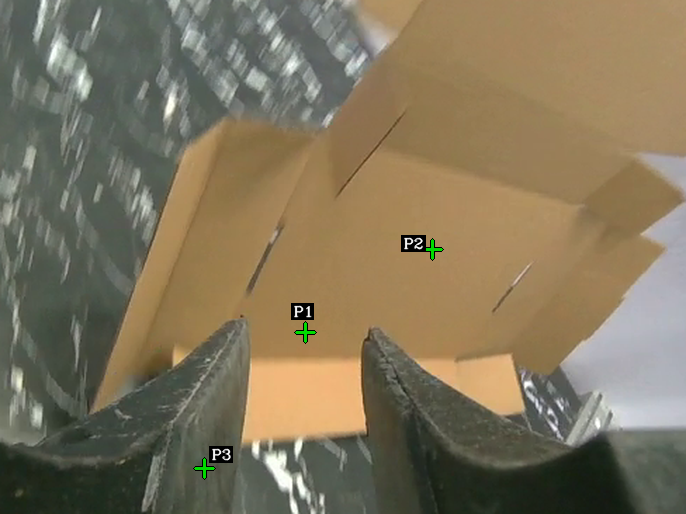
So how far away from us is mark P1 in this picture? 40.2 cm
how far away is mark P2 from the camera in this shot 40.2 cm
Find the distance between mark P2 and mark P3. 32.9 cm
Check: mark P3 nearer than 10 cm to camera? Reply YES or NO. YES
